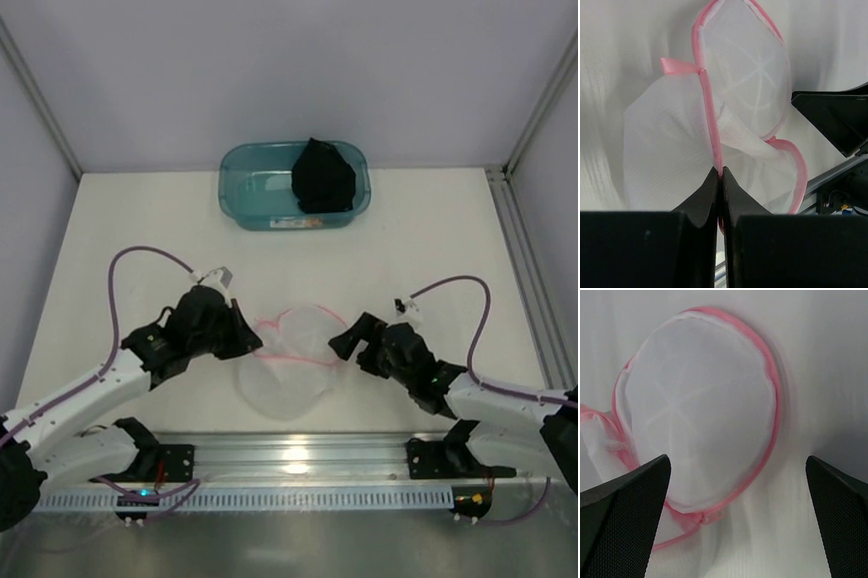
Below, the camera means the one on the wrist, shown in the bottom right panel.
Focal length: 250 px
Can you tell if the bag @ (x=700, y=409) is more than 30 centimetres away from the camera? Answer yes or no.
No
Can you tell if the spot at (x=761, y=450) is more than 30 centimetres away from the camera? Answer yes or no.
No
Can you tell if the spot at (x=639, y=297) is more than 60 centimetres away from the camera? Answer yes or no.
No
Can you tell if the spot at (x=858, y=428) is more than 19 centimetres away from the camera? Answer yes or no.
No
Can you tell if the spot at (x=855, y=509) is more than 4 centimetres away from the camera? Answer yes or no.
Yes
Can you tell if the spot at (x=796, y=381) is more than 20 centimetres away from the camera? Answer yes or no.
No
